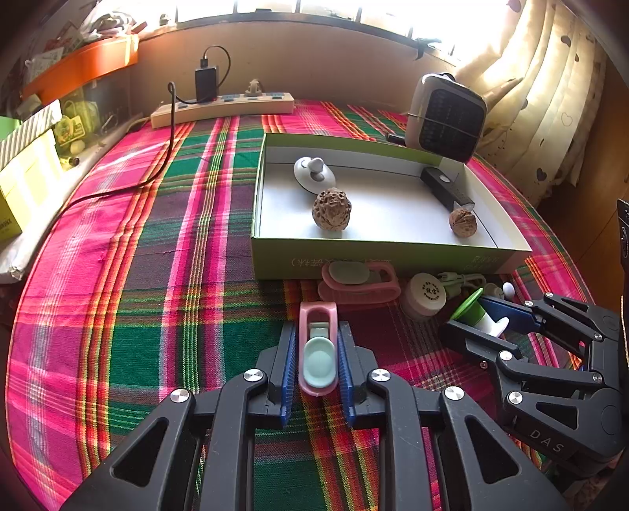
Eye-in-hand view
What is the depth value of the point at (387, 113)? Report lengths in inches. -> Around 18.4 inches
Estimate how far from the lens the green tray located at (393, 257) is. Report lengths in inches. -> Around 5.4 inches
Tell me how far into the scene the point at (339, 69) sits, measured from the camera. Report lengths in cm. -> Around 41.5 centimetres
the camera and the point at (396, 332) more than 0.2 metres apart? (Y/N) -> N
